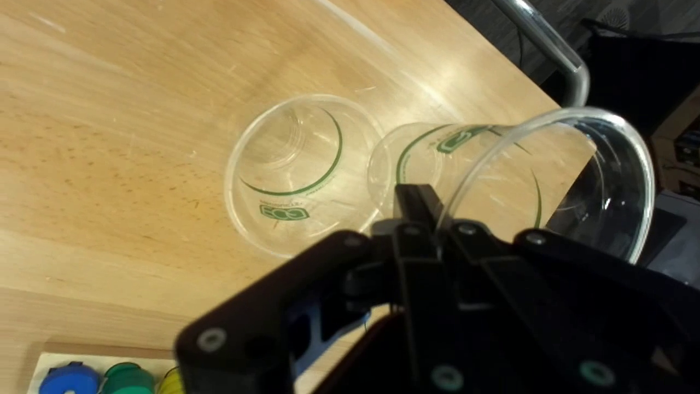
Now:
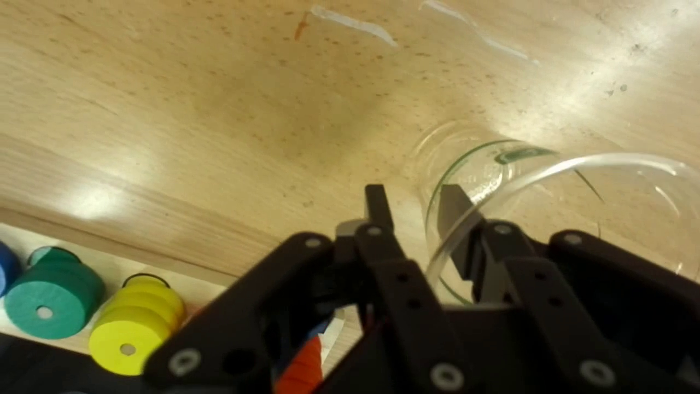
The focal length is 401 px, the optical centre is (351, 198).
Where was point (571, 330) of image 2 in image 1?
on the gripper
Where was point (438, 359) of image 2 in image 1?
on the gripper
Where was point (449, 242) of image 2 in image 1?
on the gripper
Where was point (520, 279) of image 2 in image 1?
on the gripper
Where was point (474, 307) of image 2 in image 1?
on the gripper
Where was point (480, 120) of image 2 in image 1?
hidden
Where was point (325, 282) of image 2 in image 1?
on the gripper
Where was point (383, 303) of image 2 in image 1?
on the gripper
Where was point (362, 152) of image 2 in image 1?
hidden
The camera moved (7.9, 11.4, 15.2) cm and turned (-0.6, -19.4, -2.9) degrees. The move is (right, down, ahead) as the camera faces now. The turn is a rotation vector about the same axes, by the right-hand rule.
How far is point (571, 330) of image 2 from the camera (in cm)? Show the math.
Match in image 1: it moves with the camera, so can't triangulate
Estimated depth ≈ 7.7 cm
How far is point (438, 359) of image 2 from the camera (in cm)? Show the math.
Match in image 1: it moves with the camera, so can't triangulate
Estimated depth ≈ 7.0 cm
